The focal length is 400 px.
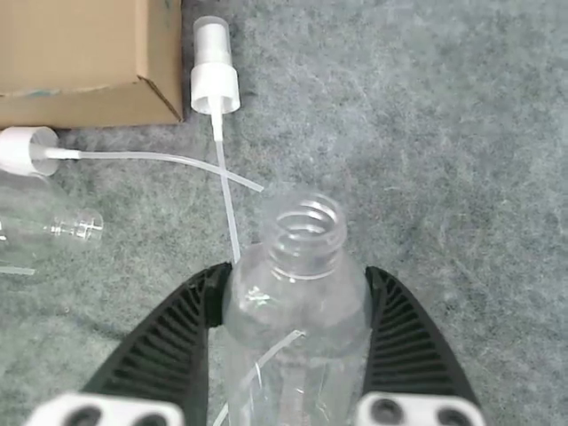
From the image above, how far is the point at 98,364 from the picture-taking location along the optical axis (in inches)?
7.74

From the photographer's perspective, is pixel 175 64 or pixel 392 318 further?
pixel 175 64

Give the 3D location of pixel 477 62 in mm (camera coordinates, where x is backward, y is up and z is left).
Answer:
(-214, 80, -98)

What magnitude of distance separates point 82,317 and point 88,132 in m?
0.10

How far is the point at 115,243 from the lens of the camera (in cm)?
20.6

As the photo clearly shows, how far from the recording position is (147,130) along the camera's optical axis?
0.21 m

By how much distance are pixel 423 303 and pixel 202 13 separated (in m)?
0.20

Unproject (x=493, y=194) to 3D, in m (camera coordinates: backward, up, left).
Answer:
(-0.208, 0.010, -0.104)

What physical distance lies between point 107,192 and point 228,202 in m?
0.07

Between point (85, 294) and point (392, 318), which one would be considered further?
point (85, 294)

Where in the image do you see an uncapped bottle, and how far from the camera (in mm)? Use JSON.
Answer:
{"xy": [44, 225], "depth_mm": 206}

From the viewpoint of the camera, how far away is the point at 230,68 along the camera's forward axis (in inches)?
7.96

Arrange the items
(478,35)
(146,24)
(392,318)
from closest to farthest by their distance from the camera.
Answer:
(392,318)
(146,24)
(478,35)

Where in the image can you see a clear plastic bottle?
(297, 319)

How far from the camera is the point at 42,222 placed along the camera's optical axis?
20.6cm

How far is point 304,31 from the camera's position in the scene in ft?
0.72

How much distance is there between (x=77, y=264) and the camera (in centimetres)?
20.4

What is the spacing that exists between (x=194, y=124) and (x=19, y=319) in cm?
13.2

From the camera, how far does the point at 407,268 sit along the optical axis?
0.666 feet
